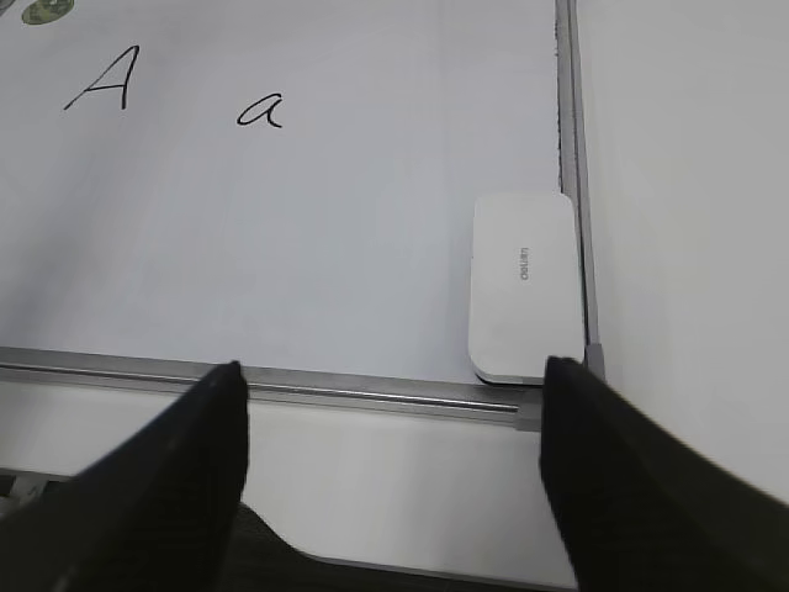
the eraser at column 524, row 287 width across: 0.063 m
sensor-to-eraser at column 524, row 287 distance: 0.347 m
